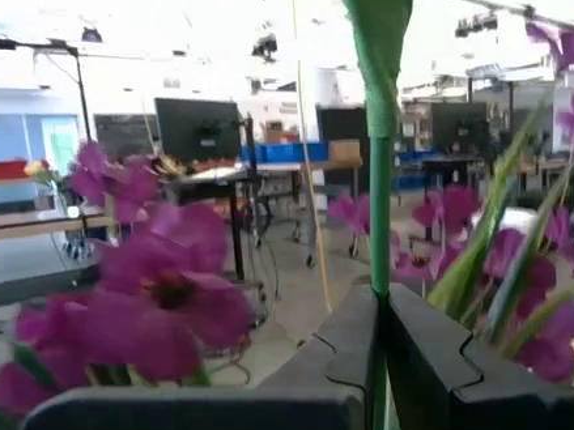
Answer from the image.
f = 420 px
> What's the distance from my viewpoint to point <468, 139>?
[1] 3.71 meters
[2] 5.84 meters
[1] 3.71 meters
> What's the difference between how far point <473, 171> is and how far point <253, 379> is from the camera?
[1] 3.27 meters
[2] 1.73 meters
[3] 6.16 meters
[2] 1.73 meters
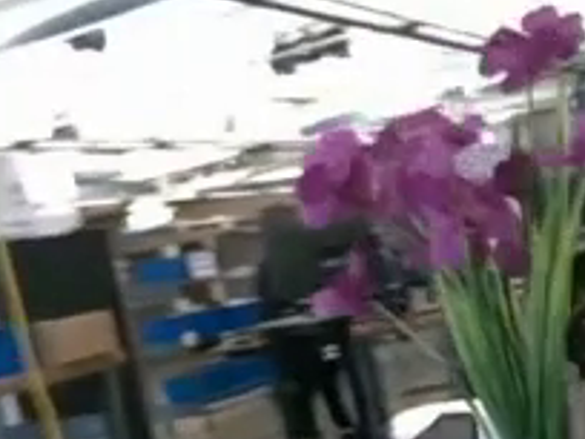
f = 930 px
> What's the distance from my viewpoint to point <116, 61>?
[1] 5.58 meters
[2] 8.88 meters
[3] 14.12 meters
[1] 5.58 meters
